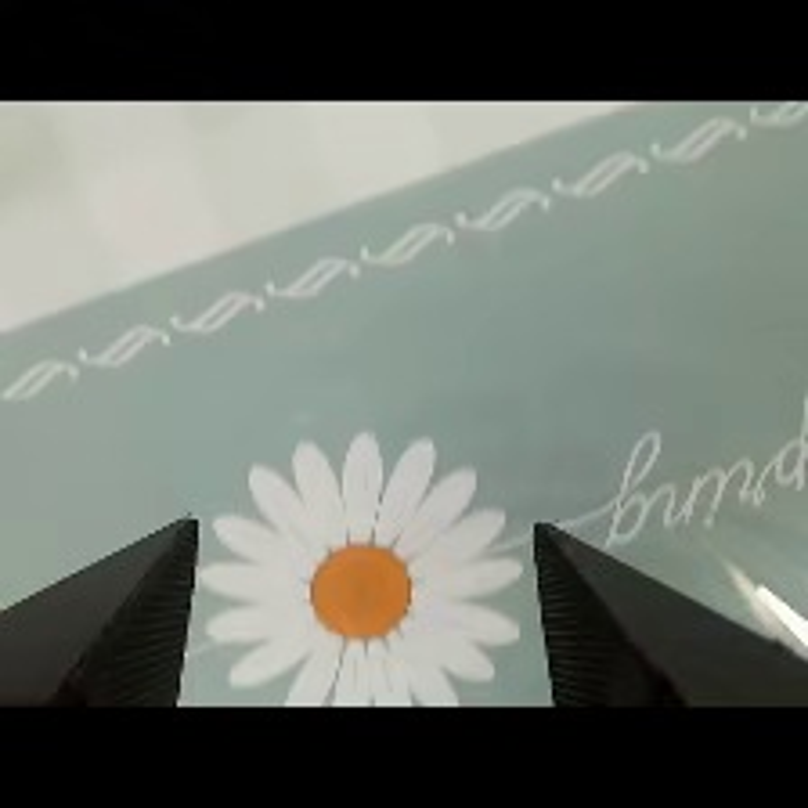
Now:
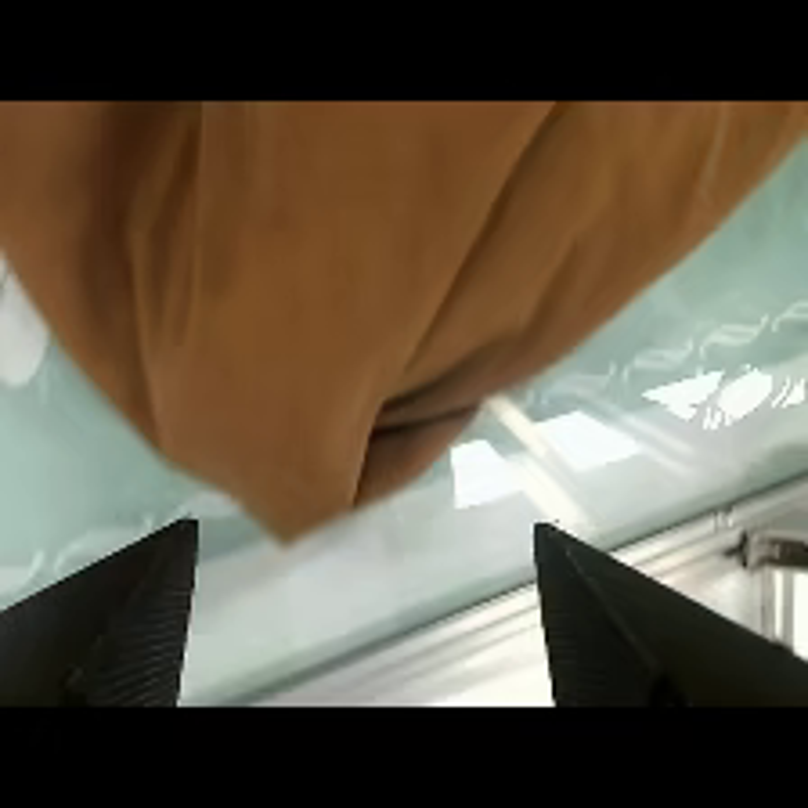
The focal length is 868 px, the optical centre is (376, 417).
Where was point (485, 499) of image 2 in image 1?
out of view
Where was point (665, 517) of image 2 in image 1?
out of view
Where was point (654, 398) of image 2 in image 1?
out of view
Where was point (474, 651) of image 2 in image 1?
out of view
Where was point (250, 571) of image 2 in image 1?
out of view
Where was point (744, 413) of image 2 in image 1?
out of view
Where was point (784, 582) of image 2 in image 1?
out of view
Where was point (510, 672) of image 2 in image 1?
out of view
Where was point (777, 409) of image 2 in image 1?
out of view
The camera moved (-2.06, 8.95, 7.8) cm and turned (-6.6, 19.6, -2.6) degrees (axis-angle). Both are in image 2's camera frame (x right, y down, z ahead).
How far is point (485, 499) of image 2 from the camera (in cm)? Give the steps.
Match in image 1: out of view, so can't triangulate
Depth ≈ 32.1 cm
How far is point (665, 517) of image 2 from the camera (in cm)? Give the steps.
Match in image 1: out of view, so can't triangulate
Depth ≈ 35.7 cm
